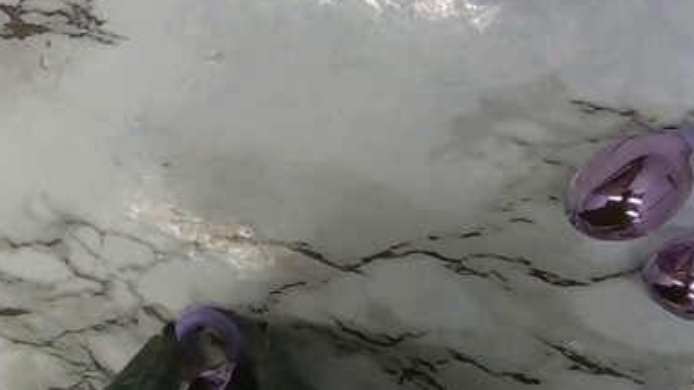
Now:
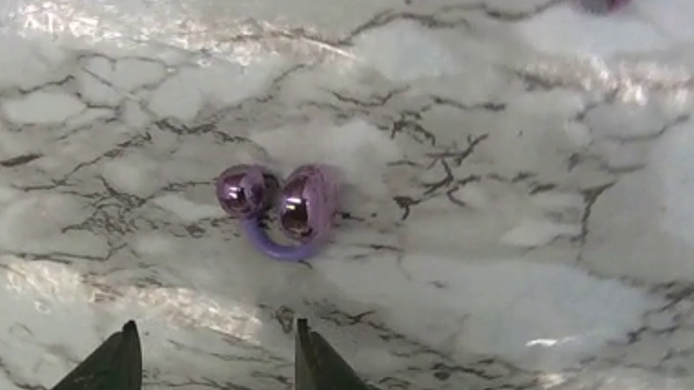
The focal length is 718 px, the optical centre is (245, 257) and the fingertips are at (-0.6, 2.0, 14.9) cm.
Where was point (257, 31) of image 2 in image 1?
[255, 235]
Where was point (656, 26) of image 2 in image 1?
out of view
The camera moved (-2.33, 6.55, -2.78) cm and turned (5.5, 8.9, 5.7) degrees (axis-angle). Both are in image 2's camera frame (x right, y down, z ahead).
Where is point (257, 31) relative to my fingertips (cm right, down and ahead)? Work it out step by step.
Match in image 1: (255, 235)
Lens distortion: small
Corrected for the turn = (255, 235) rotated by (-5.5, -8.9, -5.7) degrees = (144, 309)
Disparity in y = 309 - 31 = 278 px
Pixels from centre = 309 - 257 = 52 px
Depth = (focal length * move down - pixels from centre * move ahead) / disparity = (718 * 6.55 - 52 * (-2.78)) / 278 = (4702.9 - (-144.56)) / 278 = 4847.46 / 278 = 17.4 cm
Right of the camera = (x - centre x) * depth / focal length = (257 - 245) * 17.4 / 718 = 0.3 cm
Down from the camera = (y - centre y) * depth / focal length = (31 - 257) * 17.4 / 718 = -5.5 cm
Offset = (right, down, depth) - fingertips = (0.3, -5.5, 17.4) - (-0.6, 2.0, 14.9) = (0.9, -7.5, 2.5) cm
Would the fingertips close on that exact spot? no
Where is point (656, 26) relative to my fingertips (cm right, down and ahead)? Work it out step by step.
Match in image 1: out of view, so can't triangulate
Depth ~ 15.2 cm
Right of the camera = (x - centre x) * depth / focal length = (656 - 245) * 15.2 / 718 = 8.7 cm
Down from the camera = (y - centre y) * depth / focal length = (26 - 257) * 15.2 / 718 = -4.9 cm
Offset = (right, down, depth) - fingertips = (8.7, -4.9, 15.2) - (-0.6, 2.0, 14.9) = (9.3, -6.9, 0.3) cm
Would the fingertips close on that exact spot? no
